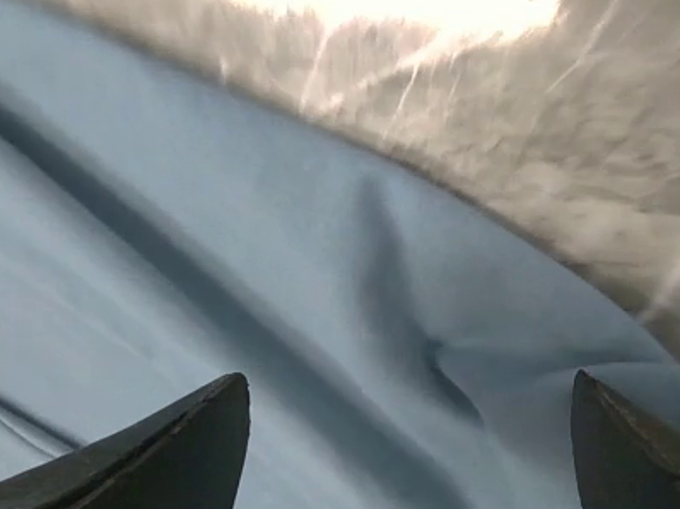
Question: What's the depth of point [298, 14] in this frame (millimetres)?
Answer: 179

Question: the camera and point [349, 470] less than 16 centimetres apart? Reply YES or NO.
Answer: NO

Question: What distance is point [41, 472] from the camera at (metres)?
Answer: 0.095

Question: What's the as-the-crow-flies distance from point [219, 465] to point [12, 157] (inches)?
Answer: 5.7

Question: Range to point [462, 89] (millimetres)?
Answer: 165

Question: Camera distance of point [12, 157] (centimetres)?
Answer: 23.0

